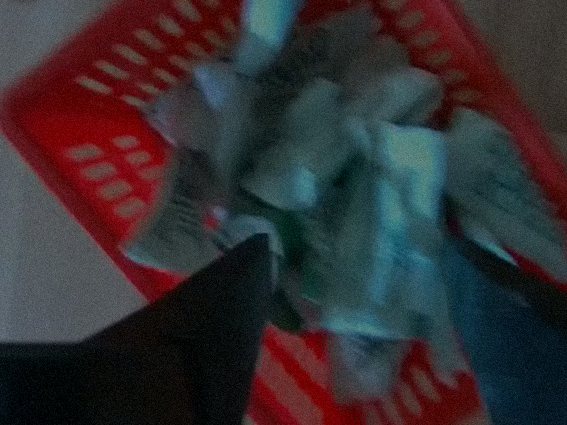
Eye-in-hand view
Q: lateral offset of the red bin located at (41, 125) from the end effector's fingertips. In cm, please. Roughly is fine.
9 to the left
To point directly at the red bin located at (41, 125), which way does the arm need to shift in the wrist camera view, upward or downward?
up
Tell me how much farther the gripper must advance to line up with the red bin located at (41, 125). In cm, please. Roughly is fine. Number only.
2
